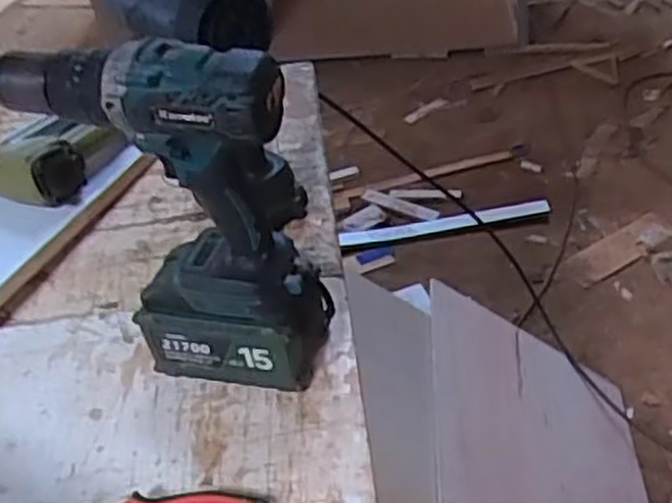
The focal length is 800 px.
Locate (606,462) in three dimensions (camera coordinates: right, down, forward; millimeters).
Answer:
(462, 363, 1317)

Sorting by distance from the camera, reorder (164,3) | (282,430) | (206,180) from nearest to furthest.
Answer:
(206,180), (282,430), (164,3)

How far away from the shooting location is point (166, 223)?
2.821 feet

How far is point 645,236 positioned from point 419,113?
2.645 ft

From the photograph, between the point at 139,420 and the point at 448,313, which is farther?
the point at 448,313

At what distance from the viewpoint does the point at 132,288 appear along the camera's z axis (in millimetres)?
774

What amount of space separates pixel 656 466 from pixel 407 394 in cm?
58.6

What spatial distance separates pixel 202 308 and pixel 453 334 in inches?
28.07

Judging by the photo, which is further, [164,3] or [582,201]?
[582,201]

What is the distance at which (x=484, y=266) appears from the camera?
1959mm

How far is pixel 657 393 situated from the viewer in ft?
5.033

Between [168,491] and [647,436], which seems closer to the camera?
[168,491]

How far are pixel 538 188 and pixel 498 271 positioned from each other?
0.863ft

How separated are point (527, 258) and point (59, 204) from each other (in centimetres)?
125.1

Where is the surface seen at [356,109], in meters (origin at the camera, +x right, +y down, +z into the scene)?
(0.064, -0.431, 2.434)

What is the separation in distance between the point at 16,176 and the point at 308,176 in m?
0.287

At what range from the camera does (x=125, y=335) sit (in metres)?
0.730

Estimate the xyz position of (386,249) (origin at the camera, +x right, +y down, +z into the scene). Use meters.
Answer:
(0.127, -0.004, 1.964)

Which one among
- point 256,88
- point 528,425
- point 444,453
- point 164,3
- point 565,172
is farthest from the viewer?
point 565,172

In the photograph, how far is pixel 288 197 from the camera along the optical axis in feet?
2.668

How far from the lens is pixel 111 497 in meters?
0.606

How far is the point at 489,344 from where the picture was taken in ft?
4.340

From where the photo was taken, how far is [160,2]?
0.701 meters
